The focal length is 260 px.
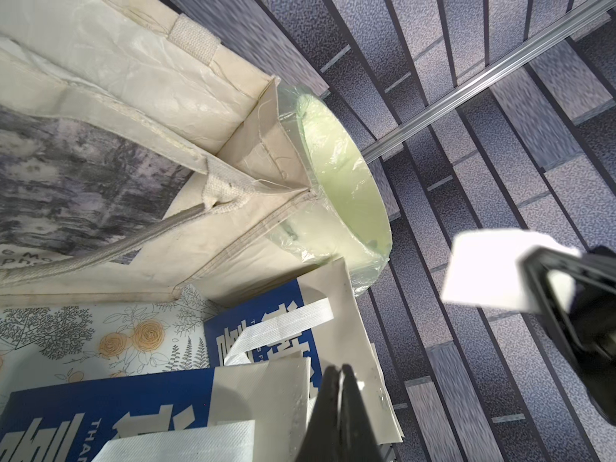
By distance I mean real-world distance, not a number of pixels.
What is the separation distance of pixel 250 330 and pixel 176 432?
0.422 ft

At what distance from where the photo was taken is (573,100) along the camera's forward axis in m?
0.55

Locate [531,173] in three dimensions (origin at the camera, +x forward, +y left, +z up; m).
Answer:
(0.579, -0.548, 0.132)

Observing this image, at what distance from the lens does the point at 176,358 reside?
0.40 m

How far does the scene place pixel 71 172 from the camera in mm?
219

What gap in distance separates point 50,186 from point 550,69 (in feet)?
3.08

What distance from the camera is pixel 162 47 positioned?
0.27 meters

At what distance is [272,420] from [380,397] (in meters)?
0.14

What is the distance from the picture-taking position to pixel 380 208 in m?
0.50

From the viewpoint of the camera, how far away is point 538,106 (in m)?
0.59

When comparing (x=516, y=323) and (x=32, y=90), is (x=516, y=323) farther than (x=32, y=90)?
Yes

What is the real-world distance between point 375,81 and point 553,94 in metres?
0.44

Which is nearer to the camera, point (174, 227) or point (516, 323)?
point (174, 227)

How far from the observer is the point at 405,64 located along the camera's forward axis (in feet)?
1.89

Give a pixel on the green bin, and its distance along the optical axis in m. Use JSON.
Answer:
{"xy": [345, 179], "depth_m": 0.529}

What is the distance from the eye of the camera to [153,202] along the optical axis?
26.4 centimetres

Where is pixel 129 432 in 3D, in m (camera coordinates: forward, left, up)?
(0.207, 0.129, -0.139)

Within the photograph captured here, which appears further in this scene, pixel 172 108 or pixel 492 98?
pixel 492 98
